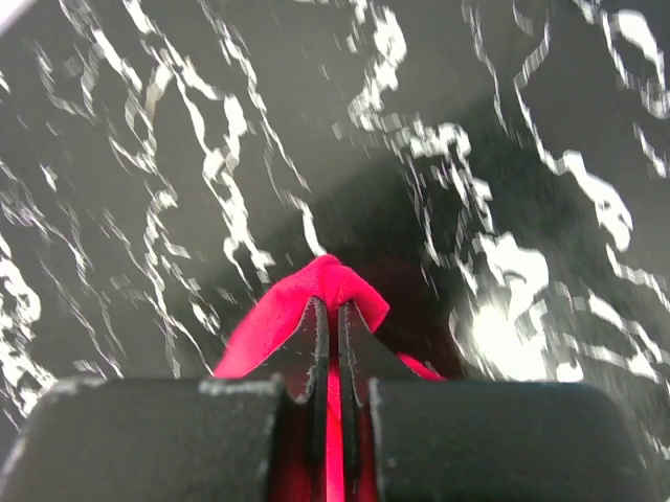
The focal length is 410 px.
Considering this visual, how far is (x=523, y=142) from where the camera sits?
0.22 metres

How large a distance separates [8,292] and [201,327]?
0.17 m

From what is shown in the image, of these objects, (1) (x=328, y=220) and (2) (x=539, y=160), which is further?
(1) (x=328, y=220)

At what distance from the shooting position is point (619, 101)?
0.674ft

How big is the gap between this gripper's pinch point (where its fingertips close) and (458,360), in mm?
108

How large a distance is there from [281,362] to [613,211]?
19.7 centimetres

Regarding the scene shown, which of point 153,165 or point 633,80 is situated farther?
point 153,165

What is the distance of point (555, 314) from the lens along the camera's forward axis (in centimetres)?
21.2

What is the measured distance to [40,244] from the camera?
307mm

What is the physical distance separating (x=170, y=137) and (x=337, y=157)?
12.0cm

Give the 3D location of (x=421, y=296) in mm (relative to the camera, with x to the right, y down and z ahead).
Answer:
(46, 23, 231)

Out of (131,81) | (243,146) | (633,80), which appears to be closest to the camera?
(633,80)

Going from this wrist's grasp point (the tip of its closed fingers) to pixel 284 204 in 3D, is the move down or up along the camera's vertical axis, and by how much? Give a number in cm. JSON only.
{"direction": "up", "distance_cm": 5.1}

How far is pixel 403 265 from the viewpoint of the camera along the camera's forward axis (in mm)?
234

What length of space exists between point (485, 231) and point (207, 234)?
172mm

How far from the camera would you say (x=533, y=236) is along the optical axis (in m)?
0.22

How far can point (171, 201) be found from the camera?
0.28 metres

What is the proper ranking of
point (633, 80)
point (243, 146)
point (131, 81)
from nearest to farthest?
point (633, 80) → point (243, 146) → point (131, 81)

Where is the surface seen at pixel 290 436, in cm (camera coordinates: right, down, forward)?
(-0.6, 2.1, 4.8)

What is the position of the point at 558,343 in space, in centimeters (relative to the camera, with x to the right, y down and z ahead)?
(11.4, 4.6, 21.2)

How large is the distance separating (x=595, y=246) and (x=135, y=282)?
0.930ft

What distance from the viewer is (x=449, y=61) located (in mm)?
228

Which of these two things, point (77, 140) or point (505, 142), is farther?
point (77, 140)

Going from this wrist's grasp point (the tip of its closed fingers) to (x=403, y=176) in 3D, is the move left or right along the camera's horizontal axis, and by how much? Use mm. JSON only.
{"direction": "right", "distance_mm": 39}

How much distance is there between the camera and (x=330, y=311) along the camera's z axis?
13.4 cm

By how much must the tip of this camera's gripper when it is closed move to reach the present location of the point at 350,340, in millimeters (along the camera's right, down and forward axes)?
(4, 2, -47)

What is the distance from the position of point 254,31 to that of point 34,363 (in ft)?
0.95
